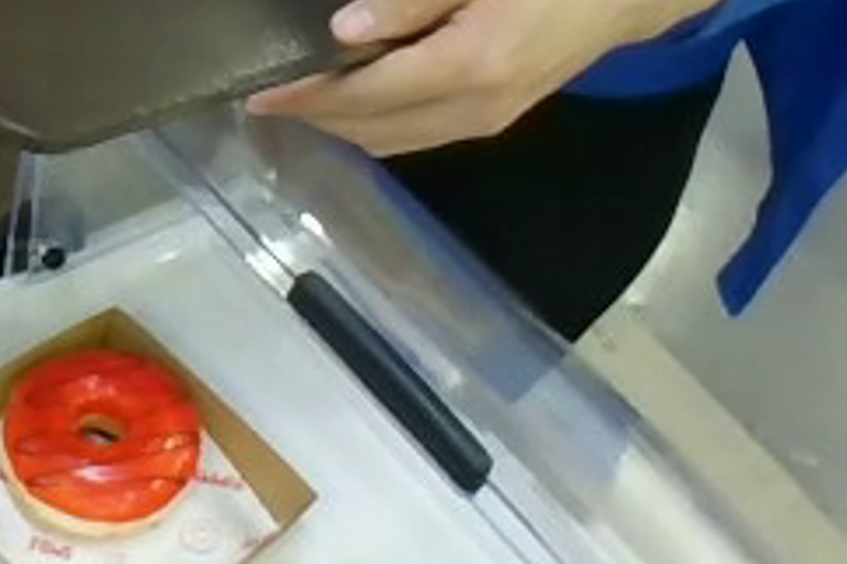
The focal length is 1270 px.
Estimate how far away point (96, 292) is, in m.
0.644
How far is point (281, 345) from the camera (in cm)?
65.3
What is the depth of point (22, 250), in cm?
60.0
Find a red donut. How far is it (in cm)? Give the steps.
Pixel: (99, 425)
Opposite edges: (5, 443), (197, 443)
Size in the image = 197 - 5 = 192 px
Physical size ≈ 8.6 cm
Distance from the camera = focal length × physical size / size in the image = 1270 × 8.6 / 192 = 56.9 cm
